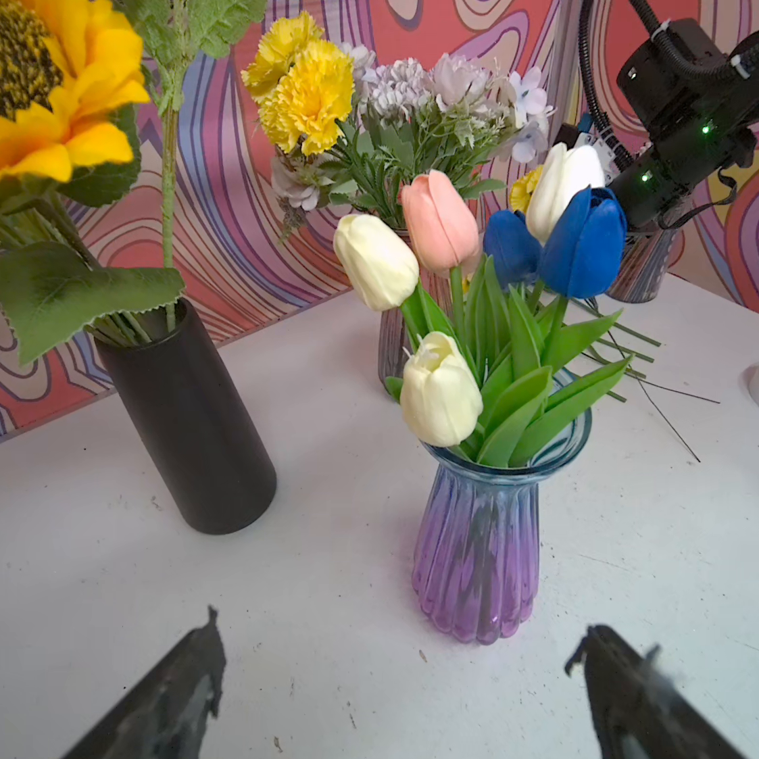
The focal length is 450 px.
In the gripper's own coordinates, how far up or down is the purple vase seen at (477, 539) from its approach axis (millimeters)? down: 118 millimeters
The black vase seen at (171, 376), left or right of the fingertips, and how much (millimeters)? left: 166 millimeters
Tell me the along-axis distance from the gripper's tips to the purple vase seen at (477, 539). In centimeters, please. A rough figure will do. 16 centimeters
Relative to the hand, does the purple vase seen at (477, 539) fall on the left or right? right
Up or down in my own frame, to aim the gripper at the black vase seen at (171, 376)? down
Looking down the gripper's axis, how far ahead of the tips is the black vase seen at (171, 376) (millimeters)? 243 millimeters
